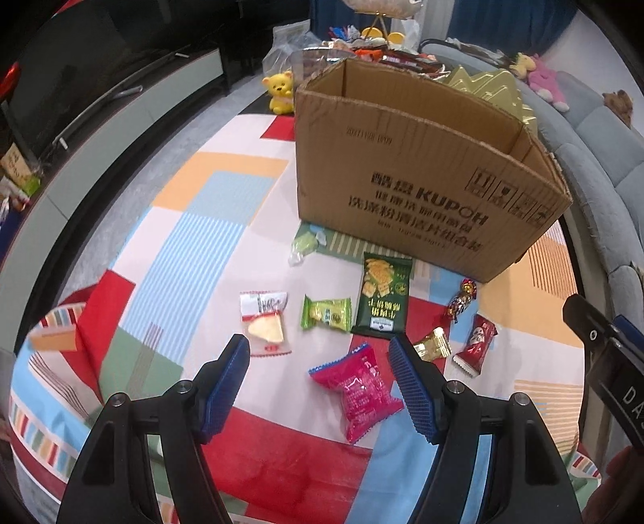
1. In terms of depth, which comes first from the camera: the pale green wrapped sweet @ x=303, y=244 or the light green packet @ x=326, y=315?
The light green packet
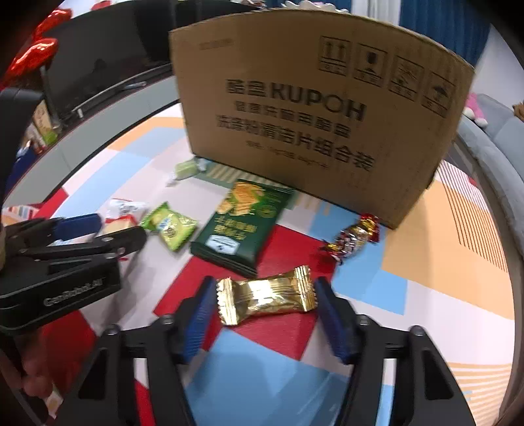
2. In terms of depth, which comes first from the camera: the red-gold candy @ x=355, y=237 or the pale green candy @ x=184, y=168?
The red-gold candy
